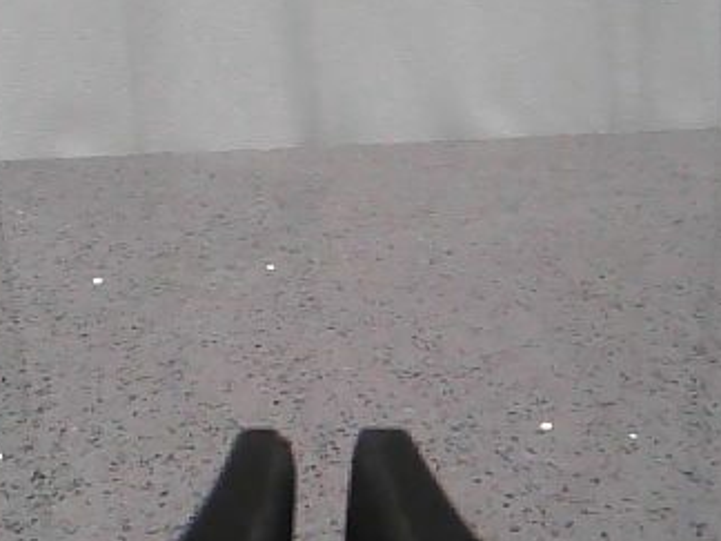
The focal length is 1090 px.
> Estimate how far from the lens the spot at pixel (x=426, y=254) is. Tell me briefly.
Approximately 479 mm.
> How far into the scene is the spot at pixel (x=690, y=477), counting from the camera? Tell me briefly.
The depth is 317 mm.
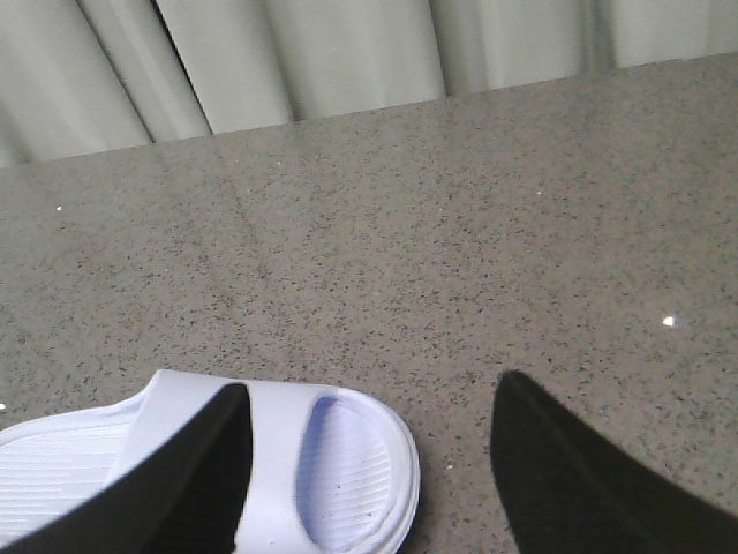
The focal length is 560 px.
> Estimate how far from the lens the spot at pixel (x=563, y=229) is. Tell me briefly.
Approximately 382 mm.
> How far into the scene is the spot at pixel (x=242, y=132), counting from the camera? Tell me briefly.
The depth is 623 mm.
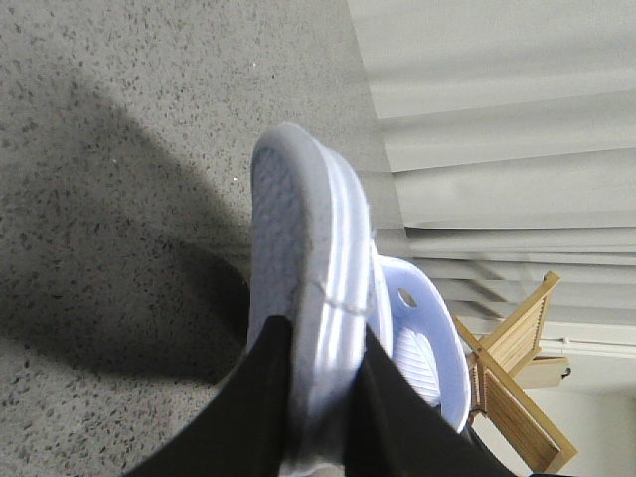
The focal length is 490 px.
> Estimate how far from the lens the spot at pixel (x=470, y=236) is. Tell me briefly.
Approximately 975 mm.
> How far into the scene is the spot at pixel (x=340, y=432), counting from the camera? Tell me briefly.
The depth is 91 mm.
